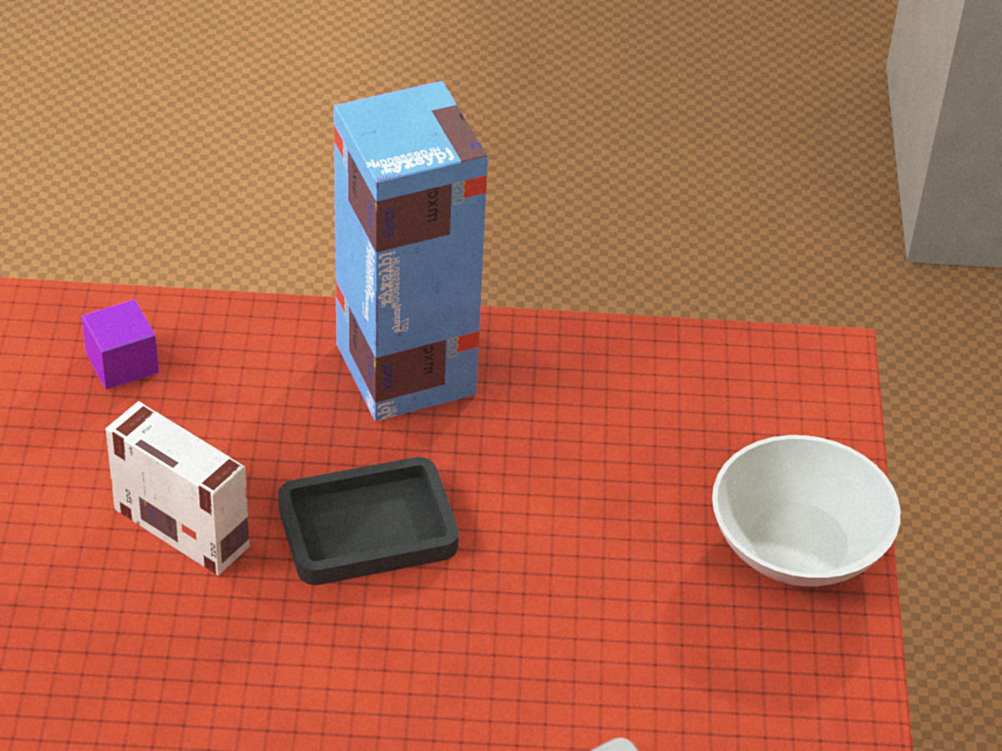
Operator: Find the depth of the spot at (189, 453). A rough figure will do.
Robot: 143 centimetres
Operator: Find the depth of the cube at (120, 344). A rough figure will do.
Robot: 155 centimetres
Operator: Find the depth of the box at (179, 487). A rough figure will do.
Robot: 143 centimetres
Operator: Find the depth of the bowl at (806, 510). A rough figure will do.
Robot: 152 centimetres
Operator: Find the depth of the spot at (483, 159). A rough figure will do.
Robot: 143 centimetres
